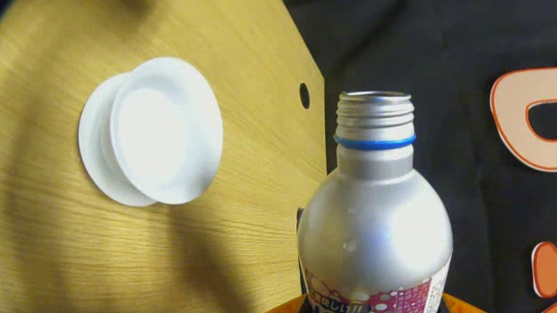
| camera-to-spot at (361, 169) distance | 3 inches |
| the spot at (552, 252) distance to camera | 9 inches |
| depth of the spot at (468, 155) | 14 inches |
